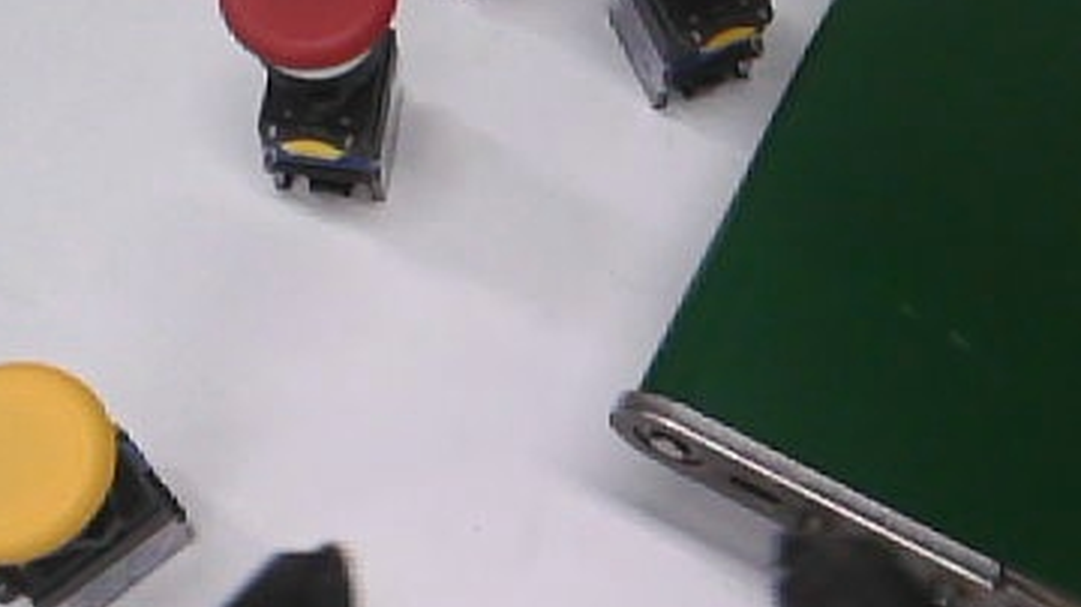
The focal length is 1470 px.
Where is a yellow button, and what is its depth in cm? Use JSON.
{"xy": [10, 455], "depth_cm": 27.9}
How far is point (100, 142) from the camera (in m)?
0.385
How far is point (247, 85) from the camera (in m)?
0.393
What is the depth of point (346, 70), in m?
0.325
